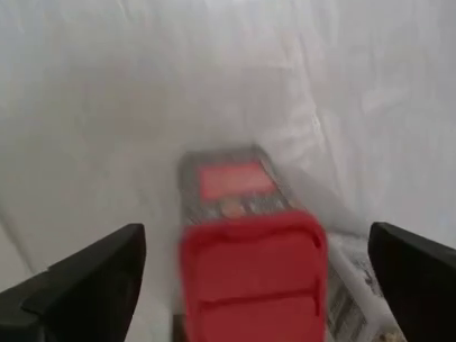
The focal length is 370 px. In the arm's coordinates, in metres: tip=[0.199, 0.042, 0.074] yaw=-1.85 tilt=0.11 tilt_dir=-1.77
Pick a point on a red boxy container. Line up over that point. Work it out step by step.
Red boxy container: at (249, 282)
Where the gripper would land: (261, 240)
Gap right in the image: about -0.005 m
Gap up in the image: about -0.009 m
Image right, in the arm's axes = (cos(yaw), sin(yaw)) = (cos(-1.85), sin(-1.85)) = (-0.276, -0.961)
Image up, in the arm's axes = (-sin(yaw), cos(yaw)) = (0.961, -0.276)
Move = gap right * image right + gap up * image up = -0.005 * (-0.276, -0.961) + (-0.009) * (0.961, -0.276) = (-0.007, 0.007) m
Target = tip + move = (0.199, 0.042) + (-0.007, 0.007) = (0.192, 0.049) m
Distance to move = sqrt((-0.007)^2 + 0.007^2) = 0.010 m
Lined up already (within 0.02 m)? 0.010 < 0.02, so yes
